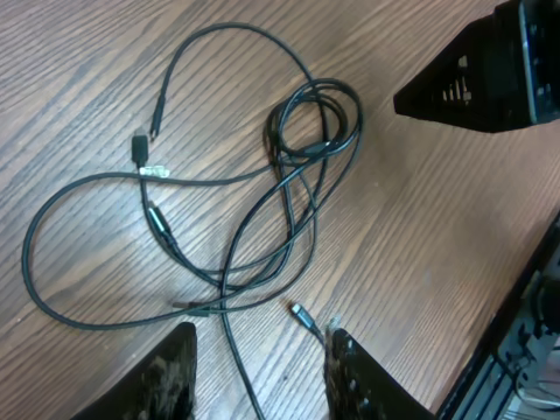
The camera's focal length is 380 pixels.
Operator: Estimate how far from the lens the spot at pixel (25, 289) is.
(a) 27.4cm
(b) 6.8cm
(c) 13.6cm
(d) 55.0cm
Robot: (a) 27.4cm
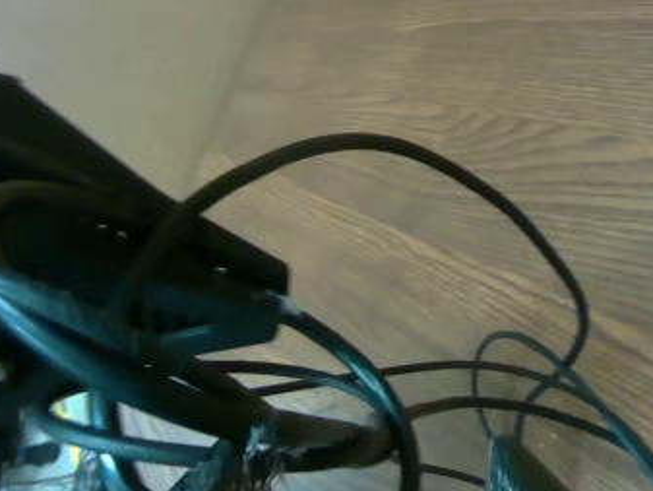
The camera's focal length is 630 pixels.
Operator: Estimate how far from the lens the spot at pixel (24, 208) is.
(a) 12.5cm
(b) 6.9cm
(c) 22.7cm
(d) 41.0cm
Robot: (a) 12.5cm
